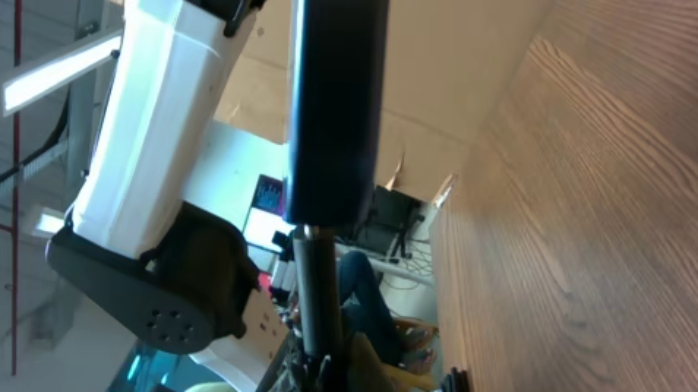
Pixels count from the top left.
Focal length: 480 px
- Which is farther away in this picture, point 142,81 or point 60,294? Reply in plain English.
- Point 60,294, by depth.
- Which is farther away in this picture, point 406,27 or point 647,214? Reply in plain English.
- Point 406,27 is deeper.
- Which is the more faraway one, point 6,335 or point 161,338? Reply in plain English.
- Farther: point 6,335
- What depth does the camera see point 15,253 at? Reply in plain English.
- Looks like 3.224 metres.
